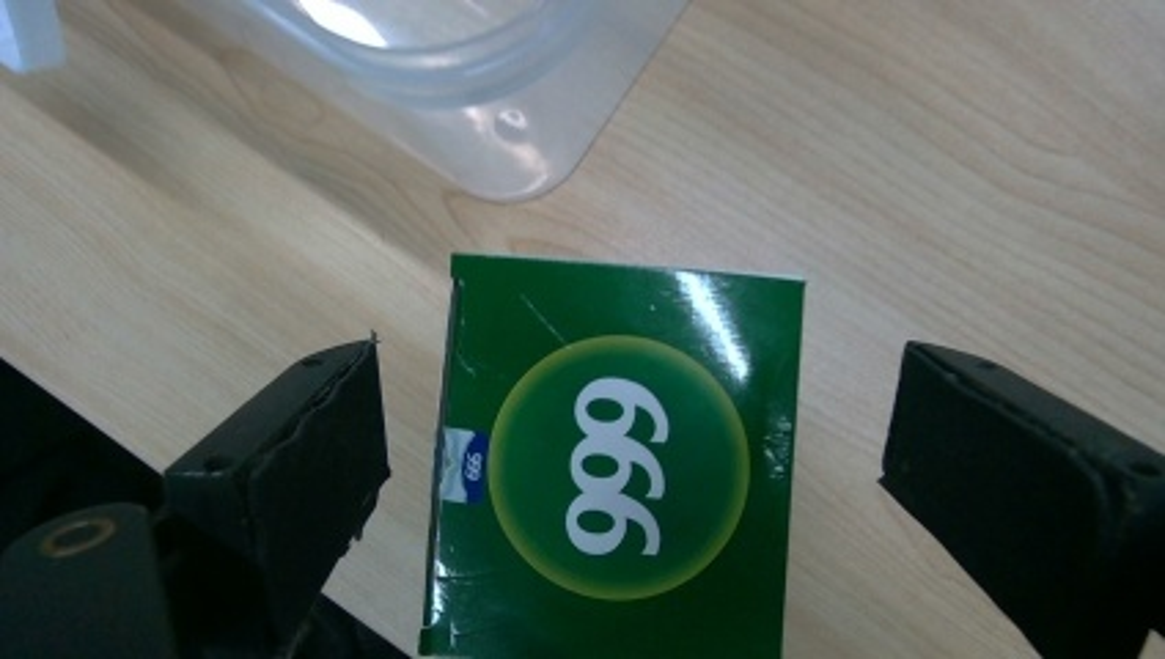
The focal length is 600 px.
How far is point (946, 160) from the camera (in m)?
0.202
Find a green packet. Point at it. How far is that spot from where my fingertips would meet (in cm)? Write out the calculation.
Where the fingertips would meet: at (628, 363), depth ≈ 11.2 cm
Green packet: at (614, 473), depth ≈ 12.3 cm
Forward = object depth − fingertip depth = 12.3 − 11.2 = 1.1 cm
Right of the fingertips ≈ -0.2 cm
Down from the fingertips ≈ 2.3 cm
Total distance = √(forward² + right² + down²) = √(1.1² + (-0.2)² + 2.3²) = 2.6 cm
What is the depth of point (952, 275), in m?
0.199
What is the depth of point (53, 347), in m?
0.206
